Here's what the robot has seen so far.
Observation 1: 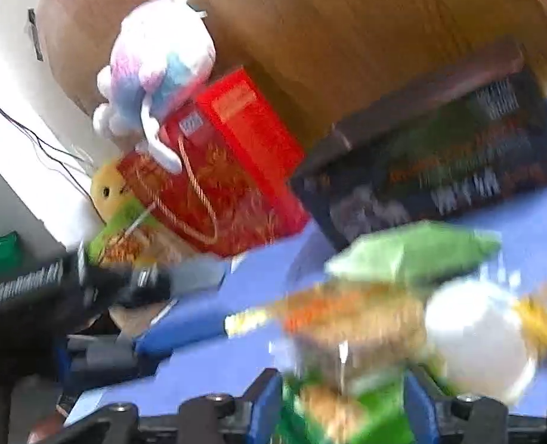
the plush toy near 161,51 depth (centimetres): 43.9
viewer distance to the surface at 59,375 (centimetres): 21.2
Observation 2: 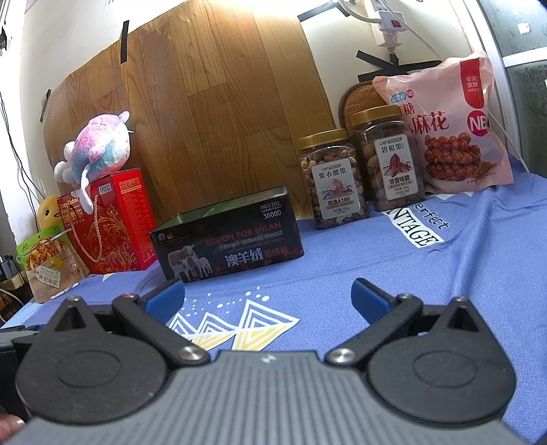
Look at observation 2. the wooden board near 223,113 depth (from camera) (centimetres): 45.5
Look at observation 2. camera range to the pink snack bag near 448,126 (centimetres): 30.4
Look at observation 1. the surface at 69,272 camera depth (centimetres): 17.5
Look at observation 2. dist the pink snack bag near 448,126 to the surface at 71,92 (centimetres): 83.8
